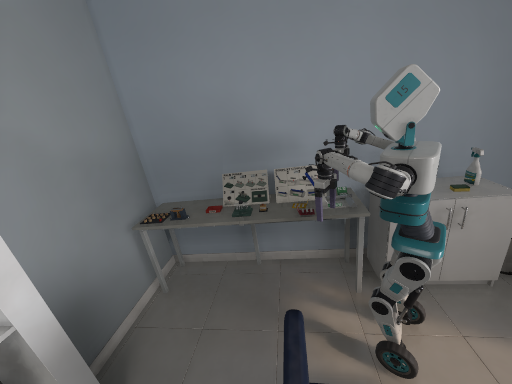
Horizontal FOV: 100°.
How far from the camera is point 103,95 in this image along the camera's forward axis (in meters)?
1.767

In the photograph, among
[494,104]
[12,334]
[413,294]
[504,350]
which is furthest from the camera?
[494,104]

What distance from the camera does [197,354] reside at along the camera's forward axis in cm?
153.2

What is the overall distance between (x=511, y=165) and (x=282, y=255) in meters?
2.072

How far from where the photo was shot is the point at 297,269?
85.44 inches

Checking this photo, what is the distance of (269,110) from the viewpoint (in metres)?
1.804

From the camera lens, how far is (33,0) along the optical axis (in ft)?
4.329

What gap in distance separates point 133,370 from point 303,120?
224.9 cm

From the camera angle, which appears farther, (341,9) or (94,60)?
(94,60)

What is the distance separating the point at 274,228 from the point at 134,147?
1594 mm

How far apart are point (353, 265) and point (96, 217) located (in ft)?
7.477

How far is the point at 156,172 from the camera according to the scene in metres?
2.163

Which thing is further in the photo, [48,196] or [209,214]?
[209,214]

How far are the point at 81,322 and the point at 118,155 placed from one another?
1.269 m

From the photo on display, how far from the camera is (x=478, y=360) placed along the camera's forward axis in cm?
126.9

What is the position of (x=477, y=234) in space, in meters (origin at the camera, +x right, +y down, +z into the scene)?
(1.580, 0.303, 1.530)

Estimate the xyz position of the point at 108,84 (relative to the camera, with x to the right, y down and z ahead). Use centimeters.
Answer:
(-125.6, -91.6, 182.7)

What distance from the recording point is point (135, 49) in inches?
69.35

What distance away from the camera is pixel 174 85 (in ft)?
5.995

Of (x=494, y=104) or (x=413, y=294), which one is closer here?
(x=413, y=294)

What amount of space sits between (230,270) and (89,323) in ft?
3.934

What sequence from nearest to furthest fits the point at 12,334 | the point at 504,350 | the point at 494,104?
the point at 12,334
the point at 504,350
the point at 494,104

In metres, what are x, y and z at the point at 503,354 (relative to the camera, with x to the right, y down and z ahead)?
(1.474, 0.968, 1.277)
